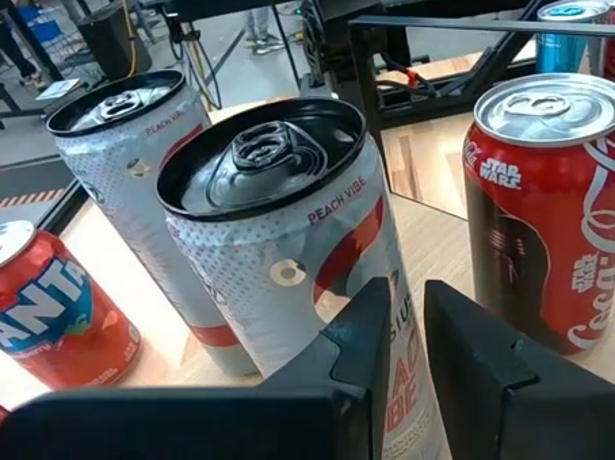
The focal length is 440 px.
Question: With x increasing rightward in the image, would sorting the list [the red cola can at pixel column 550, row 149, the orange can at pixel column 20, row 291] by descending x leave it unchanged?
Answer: yes

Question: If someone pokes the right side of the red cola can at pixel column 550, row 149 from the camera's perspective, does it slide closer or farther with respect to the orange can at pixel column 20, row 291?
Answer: closer

